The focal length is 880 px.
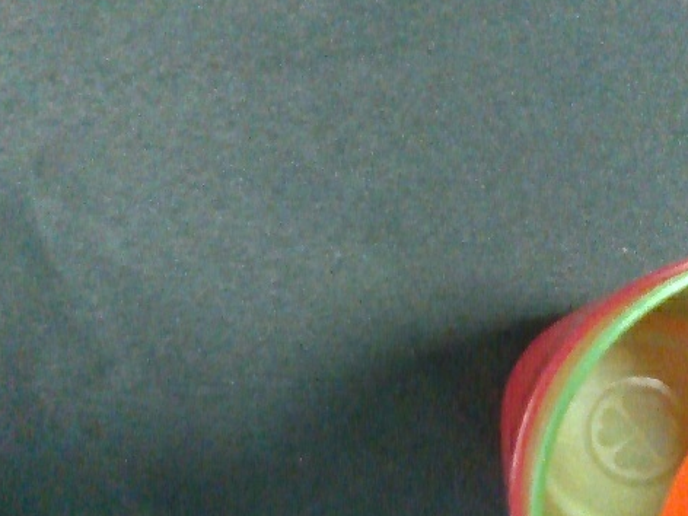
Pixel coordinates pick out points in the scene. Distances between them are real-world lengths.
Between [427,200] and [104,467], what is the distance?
0.104m

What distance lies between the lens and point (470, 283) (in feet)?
0.718

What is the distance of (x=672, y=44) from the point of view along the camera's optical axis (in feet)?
0.717

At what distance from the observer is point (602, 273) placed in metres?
0.217

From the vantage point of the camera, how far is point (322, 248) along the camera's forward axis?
0.221 metres

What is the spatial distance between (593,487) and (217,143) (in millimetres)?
124

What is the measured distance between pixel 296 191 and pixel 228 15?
0.047m

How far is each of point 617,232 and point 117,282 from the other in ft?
0.409

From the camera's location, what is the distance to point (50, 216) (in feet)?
0.739

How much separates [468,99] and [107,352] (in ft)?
0.360

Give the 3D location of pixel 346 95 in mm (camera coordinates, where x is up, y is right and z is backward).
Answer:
(40, 1, -223)

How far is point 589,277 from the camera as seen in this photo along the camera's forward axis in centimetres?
21.7

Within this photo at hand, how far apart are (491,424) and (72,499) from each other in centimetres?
10.6

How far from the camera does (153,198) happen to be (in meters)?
0.224

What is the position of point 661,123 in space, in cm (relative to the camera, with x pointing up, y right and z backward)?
(3.3, 7.8, -21.8)

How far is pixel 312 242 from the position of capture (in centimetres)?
22.2

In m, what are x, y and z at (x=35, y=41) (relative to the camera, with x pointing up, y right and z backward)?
(0.054, -0.076, -0.227)

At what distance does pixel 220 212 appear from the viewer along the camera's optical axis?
22.3cm
